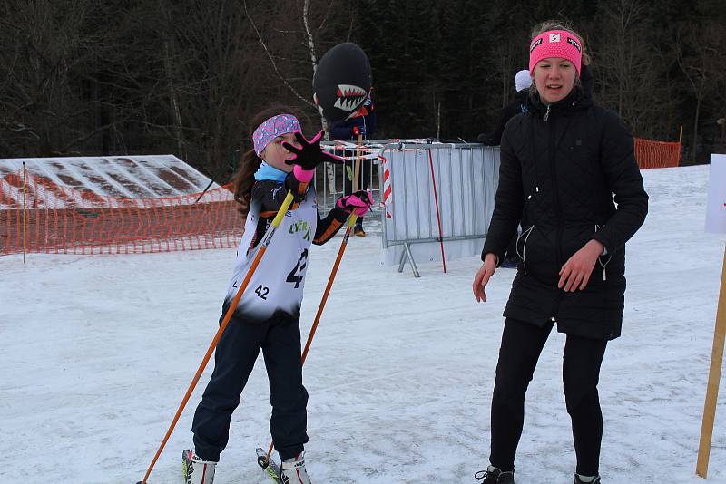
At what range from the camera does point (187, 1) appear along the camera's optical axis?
2462 centimetres

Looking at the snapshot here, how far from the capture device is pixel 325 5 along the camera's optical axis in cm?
2673

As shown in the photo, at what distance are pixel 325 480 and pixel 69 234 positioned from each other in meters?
8.55

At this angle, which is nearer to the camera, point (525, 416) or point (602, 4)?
point (525, 416)

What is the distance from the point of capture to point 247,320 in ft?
10.4

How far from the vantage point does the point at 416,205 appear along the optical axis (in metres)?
8.55

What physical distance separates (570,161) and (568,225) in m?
0.25

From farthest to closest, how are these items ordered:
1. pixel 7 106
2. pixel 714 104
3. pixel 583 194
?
pixel 714 104 > pixel 7 106 > pixel 583 194

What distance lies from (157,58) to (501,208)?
77.0 ft

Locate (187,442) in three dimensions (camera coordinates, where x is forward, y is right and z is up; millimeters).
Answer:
(3926, -928, -1062)

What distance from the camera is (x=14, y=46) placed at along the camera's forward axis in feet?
69.4

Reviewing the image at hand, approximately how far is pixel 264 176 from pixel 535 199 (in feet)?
3.79

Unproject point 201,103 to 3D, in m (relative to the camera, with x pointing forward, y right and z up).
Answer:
(25.09, -5.44, 4.68)

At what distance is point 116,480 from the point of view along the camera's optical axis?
3516 mm

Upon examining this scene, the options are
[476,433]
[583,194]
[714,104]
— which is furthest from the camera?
[714,104]

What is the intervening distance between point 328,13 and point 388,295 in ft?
66.0

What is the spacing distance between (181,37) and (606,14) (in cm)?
2526

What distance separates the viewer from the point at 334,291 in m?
7.72

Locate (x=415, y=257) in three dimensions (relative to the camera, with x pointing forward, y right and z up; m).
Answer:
(8.67, 0.61, -0.19)

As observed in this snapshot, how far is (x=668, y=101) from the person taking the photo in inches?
1544

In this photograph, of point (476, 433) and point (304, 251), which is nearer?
point (304, 251)

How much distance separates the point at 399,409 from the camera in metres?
4.45
